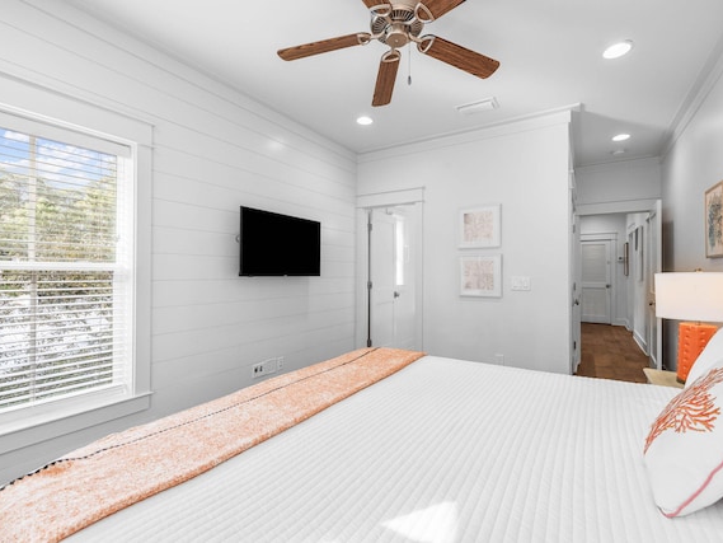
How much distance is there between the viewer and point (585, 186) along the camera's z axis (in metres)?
4.75

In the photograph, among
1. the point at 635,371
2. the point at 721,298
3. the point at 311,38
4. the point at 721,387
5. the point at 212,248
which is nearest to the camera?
the point at 721,387

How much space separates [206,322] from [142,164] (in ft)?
3.72

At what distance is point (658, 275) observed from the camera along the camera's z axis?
221 cm

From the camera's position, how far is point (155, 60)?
245 cm

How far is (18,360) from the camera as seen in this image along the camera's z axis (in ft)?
6.27

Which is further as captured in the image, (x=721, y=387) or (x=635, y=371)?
(x=635, y=371)

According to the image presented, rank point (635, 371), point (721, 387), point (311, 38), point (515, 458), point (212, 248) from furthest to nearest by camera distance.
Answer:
point (635, 371) → point (212, 248) → point (311, 38) → point (515, 458) → point (721, 387)

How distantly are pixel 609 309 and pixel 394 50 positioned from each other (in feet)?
26.6

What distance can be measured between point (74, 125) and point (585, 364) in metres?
5.47

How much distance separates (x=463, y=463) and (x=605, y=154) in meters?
4.61

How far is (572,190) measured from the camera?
3.81 metres

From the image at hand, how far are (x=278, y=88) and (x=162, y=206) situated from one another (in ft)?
4.30

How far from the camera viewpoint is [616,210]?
4528 mm

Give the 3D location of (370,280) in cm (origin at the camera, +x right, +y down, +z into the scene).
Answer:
(11, 11, 448)

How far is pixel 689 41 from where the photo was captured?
225 cm

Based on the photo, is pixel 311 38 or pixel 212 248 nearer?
pixel 311 38

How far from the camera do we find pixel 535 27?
2177 mm

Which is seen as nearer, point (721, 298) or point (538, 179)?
point (721, 298)

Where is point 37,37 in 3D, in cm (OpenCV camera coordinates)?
(-165, -119, 195)

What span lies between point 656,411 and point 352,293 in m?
3.20

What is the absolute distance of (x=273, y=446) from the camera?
119 centimetres

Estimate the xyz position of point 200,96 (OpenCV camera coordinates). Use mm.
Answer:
(-1165, -1269, 2731)
